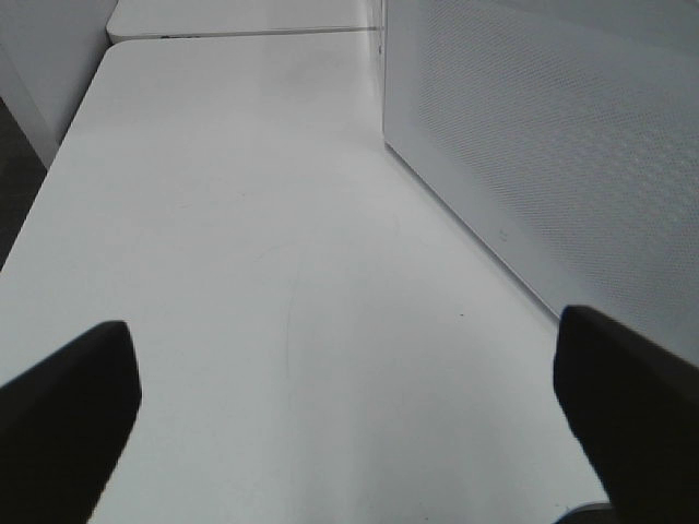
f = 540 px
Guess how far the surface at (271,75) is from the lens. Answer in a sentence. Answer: The surface at (271,75) sits about 64.0 cm away.
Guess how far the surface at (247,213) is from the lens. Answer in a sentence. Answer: The surface at (247,213) sits about 49.7 cm away.
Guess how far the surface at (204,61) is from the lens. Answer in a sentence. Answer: The surface at (204,61) sits about 66.4 cm away.
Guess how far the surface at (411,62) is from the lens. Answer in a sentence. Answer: The surface at (411,62) sits about 43.7 cm away.
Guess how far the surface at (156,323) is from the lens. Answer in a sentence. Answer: The surface at (156,323) sits about 42.4 cm away.
